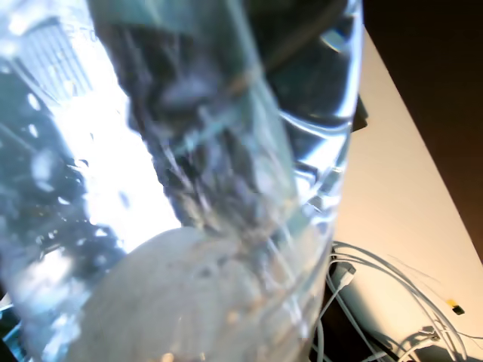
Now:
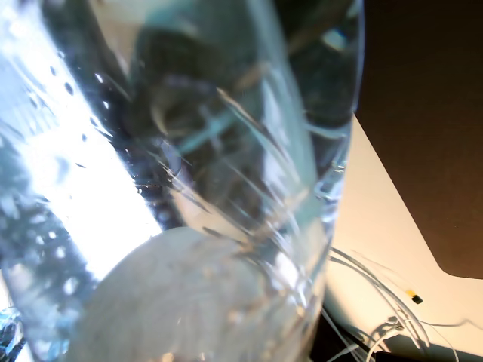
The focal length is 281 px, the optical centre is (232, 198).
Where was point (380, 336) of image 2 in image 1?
[412, 346]
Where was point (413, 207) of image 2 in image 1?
[464, 213]
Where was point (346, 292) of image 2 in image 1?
[378, 298]
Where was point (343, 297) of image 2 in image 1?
[373, 303]
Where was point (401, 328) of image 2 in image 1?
[437, 339]
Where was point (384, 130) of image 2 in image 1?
[439, 130]
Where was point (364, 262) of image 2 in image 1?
[402, 268]
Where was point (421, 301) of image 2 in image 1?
[463, 312]
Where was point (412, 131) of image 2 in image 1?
[472, 132]
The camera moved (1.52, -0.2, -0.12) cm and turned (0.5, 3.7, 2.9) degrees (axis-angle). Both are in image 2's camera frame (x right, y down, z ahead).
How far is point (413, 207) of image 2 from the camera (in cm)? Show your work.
In image 1: (464, 213)
Lens distortion: small
Corrected for the turn = (464, 213) rotated by (-0.5, -3.7, -2.9) degrees = (436, 204)
Shift in x = 436 - 413 = 23 px
Pixels from centre = 436 - 232 = 204 px
Depth = (focal length · move right - pixels from centre · move ahead) / shift = (281 · 1.52 - 204 · (-0.12)) / 23 = (427.12 - (-24.48)) / 23 = 451.6 / 23 = 19.6 cm
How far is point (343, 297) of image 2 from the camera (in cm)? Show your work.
In image 1: (373, 303)
Lens distortion: small
Corrected for the turn = (373, 303) rotated by (-0.5, -3.7, -2.9) degrees = (356, 296)
Shift in x = 356 - 343 = 13 px
Pixels from centre = 356 - 232 = 124 px
Depth = (focal length · move right - pixels from centre · move ahead) / shift = (281 · 1.52 - 124 · (-0.12)) / 13 = (427.12 - (-14.88)) / 13 = 442 / 13 = 34.0 cm
